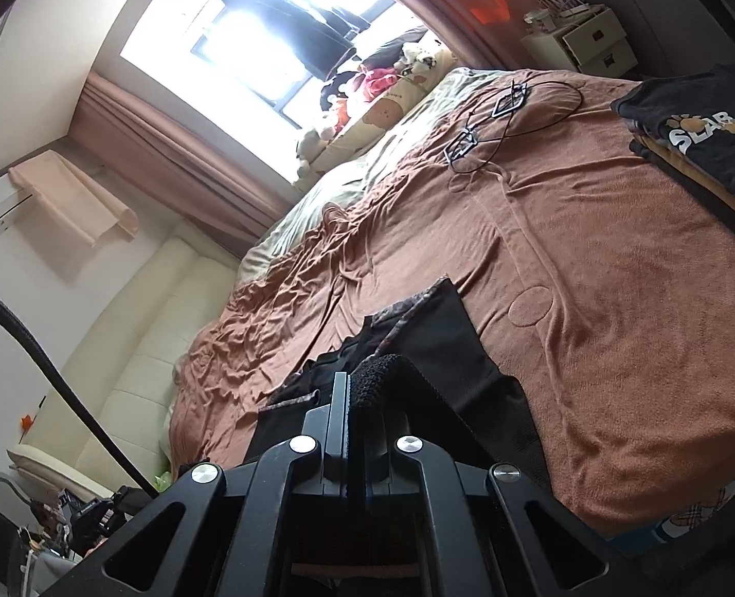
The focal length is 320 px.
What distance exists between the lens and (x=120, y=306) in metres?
1.323

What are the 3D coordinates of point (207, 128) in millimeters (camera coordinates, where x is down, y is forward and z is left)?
(-1028, 1575, 942)

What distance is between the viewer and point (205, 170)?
1624 millimetres

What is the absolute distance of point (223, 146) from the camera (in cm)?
163.9

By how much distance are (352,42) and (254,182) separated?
1138 mm

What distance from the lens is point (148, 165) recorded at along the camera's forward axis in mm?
1618

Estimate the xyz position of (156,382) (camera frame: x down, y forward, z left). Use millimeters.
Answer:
(369, 1181, 930)

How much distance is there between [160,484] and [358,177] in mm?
1490

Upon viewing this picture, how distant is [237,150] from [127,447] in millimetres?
1635

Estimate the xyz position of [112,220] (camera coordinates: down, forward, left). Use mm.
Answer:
(-470, 1431, 1492)

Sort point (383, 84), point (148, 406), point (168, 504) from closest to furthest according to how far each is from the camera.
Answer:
point (168, 504)
point (148, 406)
point (383, 84)

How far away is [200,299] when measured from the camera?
1.675 meters

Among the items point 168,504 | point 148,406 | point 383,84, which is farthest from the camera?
point 383,84

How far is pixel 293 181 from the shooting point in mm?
1781

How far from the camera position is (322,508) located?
0.070 metres

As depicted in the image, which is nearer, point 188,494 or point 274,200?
point 188,494

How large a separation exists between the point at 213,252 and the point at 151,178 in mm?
687

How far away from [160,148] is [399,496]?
7.167 ft

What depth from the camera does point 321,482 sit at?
0.074 m

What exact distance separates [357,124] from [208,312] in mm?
1312

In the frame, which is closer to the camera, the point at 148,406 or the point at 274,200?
the point at 148,406

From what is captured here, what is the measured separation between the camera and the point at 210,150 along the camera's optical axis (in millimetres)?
1647

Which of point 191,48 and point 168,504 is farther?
point 191,48
